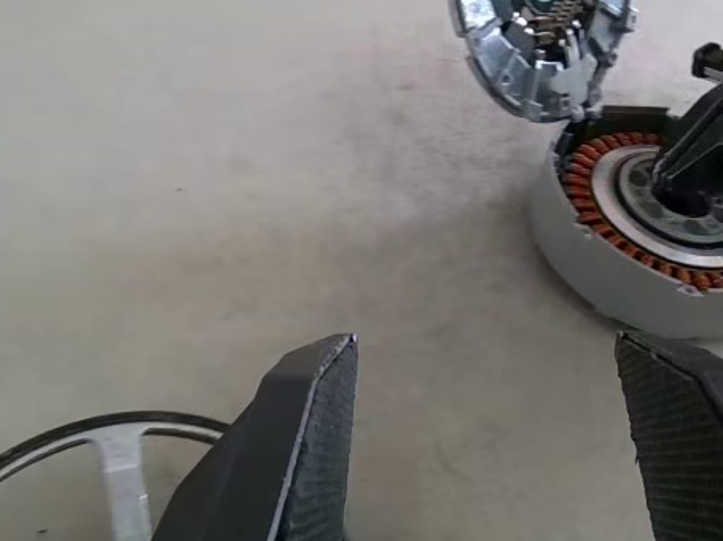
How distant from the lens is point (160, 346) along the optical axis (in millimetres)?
179

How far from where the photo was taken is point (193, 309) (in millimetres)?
189

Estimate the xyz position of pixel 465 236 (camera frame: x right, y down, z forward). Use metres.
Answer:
(0.037, -0.012, 0.219)

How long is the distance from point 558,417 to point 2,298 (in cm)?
16.2

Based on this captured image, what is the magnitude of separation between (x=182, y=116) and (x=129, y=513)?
170mm

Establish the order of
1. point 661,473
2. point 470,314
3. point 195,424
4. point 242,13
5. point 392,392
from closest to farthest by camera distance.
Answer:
point 661,473 → point 195,424 → point 392,392 → point 470,314 → point 242,13

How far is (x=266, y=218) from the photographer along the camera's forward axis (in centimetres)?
21.7

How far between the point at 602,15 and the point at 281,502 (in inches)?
8.18

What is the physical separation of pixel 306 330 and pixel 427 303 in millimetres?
39

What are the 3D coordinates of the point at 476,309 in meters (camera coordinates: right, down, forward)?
(0.037, 0.012, 0.197)

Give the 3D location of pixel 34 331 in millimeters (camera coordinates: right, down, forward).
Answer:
(-90, 17, 180)

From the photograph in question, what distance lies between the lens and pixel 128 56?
0.897 ft

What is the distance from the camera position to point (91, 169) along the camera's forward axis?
225 millimetres

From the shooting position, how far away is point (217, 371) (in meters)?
0.175

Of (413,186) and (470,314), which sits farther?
(413,186)

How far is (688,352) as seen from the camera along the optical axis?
0.081 meters

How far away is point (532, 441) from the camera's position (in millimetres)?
167

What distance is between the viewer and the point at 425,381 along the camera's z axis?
0.177 metres

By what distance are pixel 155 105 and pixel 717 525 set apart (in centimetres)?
24.0

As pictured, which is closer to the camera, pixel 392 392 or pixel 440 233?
pixel 392 392

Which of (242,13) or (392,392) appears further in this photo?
(242,13)

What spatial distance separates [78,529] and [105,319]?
63mm

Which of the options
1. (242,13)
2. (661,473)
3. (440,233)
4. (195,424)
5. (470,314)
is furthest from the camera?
(242,13)
